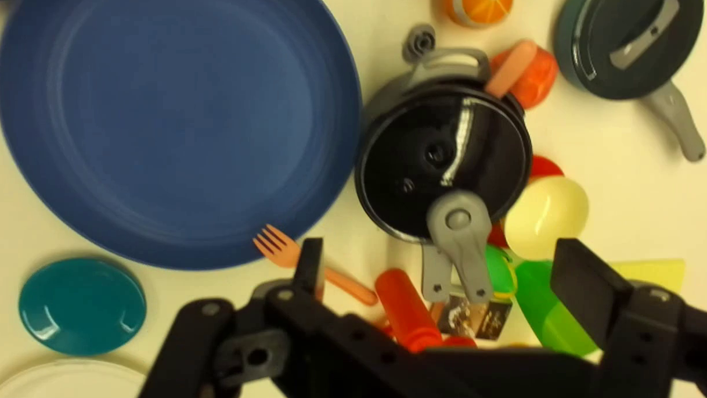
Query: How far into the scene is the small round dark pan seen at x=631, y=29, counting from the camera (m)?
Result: 0.327 m
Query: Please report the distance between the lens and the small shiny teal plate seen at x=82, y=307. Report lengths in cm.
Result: 36.9 cm
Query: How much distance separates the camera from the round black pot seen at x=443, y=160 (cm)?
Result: 28.0 cm
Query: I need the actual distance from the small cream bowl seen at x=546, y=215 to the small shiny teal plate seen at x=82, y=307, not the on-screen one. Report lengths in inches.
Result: 16.5 in
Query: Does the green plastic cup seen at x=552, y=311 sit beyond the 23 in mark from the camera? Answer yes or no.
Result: no
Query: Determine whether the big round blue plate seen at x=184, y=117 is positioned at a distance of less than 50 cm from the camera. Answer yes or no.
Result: yes
